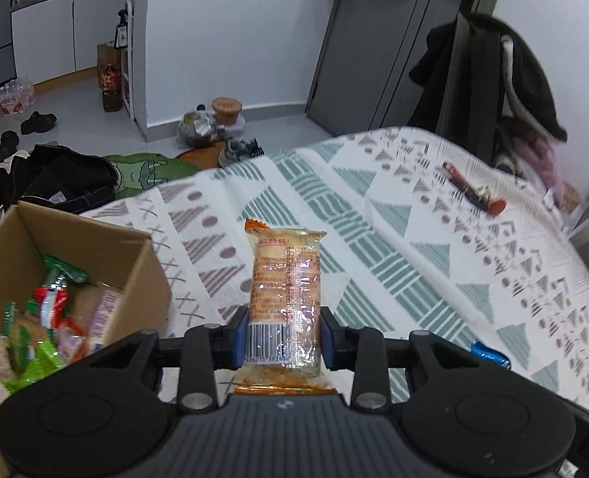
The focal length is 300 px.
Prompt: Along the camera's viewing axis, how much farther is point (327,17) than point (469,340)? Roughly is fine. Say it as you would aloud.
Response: Ninety-three centimetres

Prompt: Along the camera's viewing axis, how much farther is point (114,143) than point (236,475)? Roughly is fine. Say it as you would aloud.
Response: One hundred eight centimetres

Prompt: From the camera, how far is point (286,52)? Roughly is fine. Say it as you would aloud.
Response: One hundred twenty-seven centimetres

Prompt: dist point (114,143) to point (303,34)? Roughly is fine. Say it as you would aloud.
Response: One hundred five centimetres

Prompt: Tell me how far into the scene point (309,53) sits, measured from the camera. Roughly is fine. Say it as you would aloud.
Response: One hundred thirty-four centimetres

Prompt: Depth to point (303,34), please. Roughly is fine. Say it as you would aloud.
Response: One hundred twenty-three centimetres

